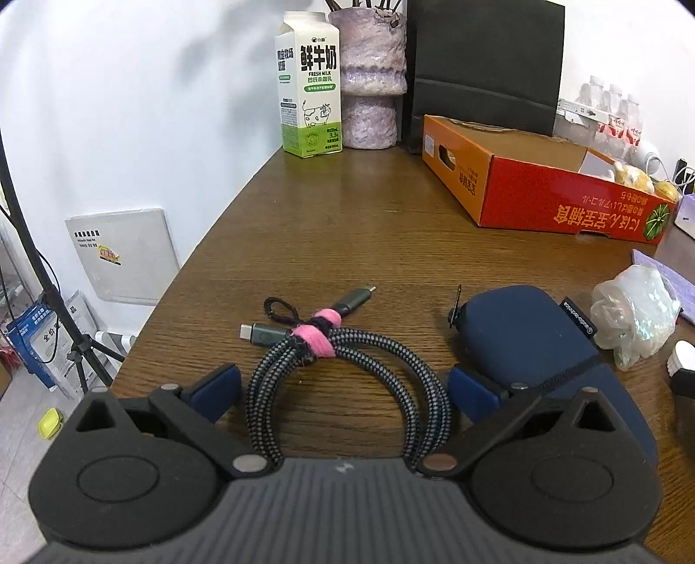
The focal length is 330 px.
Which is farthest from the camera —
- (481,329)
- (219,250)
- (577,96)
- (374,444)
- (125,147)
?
(125,147)

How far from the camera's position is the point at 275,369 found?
140mm

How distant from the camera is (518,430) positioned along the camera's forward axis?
7.4 cm

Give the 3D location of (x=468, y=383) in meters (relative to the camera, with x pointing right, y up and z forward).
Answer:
(0.050, -0.039, 0.122)

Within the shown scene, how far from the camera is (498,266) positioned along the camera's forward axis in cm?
23.9

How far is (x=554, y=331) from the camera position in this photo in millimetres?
145

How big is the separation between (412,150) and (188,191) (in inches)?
20.54

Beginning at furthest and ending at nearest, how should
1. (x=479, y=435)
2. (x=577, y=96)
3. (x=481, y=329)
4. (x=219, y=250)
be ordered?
(x=577, y=96), (x=219, y=250), (x=481, y=329), (x=479, y=435)

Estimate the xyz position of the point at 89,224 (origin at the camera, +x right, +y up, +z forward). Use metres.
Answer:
(-0.765, 0.196, 0.733)

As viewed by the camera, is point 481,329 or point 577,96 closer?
point 481,329

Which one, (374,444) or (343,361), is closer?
(374,444)

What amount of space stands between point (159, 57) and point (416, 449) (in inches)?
31.16

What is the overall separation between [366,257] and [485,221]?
0.418 ft

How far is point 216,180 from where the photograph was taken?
0.663 meters

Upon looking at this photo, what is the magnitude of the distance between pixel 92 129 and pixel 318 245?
2.600ft

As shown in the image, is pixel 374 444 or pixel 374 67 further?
pixel 374 67

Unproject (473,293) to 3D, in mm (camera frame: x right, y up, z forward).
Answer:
(89, -3, 212)

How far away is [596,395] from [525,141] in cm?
49.9

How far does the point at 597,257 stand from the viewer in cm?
25.6

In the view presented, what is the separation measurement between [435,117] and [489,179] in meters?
0.225

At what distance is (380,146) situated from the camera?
49.6 centimetres

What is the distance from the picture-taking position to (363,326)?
7.47 inches

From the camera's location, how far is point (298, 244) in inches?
10.32
